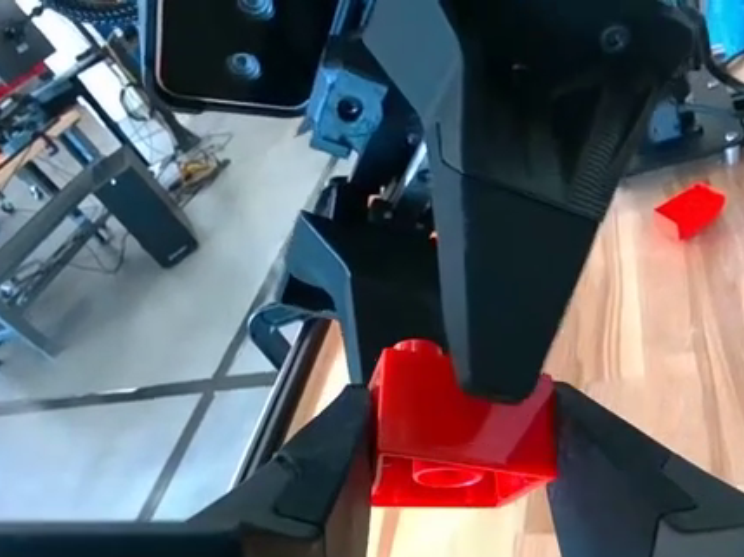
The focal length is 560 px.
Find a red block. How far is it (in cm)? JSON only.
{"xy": [467, 453], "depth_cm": 9.1}
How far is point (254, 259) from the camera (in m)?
2.97
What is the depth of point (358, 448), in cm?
8.0
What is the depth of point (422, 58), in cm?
10.0
